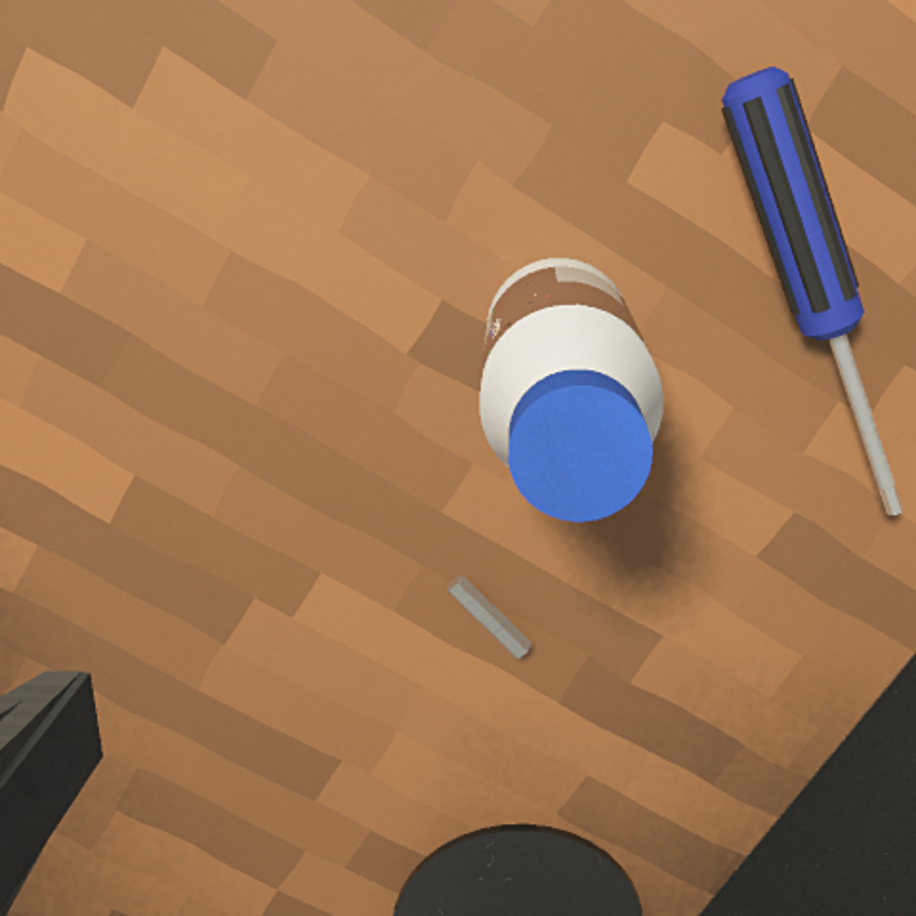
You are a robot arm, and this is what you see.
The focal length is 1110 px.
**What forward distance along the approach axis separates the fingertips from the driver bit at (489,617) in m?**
0.223 m.

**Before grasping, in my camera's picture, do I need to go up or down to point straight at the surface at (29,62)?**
Up.

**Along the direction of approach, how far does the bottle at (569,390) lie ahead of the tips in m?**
0.118 m.

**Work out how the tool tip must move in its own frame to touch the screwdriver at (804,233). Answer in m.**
0.065 m to the right, 0.016 m up, 0.218 m forward.

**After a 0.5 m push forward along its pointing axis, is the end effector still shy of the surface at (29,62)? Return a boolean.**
False

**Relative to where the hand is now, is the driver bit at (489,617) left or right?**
Left.

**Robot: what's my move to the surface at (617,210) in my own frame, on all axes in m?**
0.013 m to the right, 0.019 m up, 0.235 m forward.

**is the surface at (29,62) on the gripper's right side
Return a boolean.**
False

